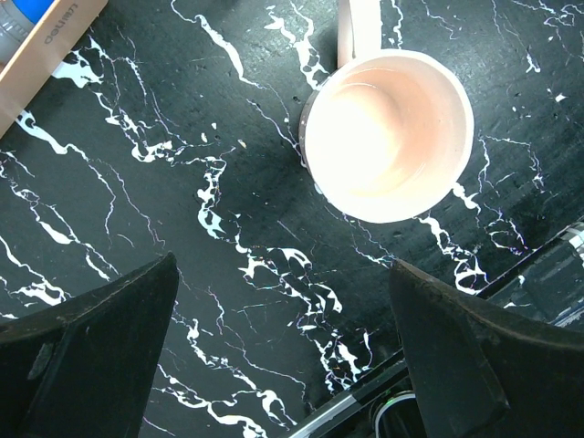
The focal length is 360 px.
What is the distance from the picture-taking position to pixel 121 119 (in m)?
0.261

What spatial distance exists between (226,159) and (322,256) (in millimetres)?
111

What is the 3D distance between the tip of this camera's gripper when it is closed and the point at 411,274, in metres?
0.052

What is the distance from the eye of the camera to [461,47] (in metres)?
0.252

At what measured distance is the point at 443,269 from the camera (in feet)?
1.000

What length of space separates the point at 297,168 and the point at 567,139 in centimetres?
21.0

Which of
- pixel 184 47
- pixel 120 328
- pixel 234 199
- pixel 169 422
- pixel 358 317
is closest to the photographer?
pixel 120 328

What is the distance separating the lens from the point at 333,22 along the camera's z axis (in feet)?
0.804

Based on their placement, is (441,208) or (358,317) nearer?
(441,208)

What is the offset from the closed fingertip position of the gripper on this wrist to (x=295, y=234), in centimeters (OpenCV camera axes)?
(1.0, -0.8, 14.3)

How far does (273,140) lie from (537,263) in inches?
9.92

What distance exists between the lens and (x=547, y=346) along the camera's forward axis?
0.195 feet

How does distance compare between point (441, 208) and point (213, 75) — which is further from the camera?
point (441, 208)

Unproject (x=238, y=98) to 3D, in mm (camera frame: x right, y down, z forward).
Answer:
(-34, -89, 259)

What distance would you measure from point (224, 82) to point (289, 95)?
4.7 centimetres

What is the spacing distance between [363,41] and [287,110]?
0.093 m

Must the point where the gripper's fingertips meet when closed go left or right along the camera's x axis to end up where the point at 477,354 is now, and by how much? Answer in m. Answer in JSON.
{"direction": "right", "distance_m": 0.044}

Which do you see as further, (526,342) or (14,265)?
(14,265)

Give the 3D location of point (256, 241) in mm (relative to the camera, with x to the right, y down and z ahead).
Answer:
(-23, 16, 293)

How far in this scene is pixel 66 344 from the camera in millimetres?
76

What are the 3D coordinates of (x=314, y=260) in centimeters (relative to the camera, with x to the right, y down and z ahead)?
(2.4, 3.3, 29.9)

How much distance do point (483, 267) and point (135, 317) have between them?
29.2cm

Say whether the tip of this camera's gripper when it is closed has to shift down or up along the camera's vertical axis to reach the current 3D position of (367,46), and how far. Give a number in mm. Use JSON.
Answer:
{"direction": "up", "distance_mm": 106}

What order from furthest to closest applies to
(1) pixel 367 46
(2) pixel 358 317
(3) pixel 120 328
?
(2) pixel 358 317 → (1) pixel 367 46 → (3) pixel 120 328

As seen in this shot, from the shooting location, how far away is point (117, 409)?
98 millimetres

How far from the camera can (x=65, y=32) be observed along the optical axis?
0.226 meters

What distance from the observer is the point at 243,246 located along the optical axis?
29.4 cm
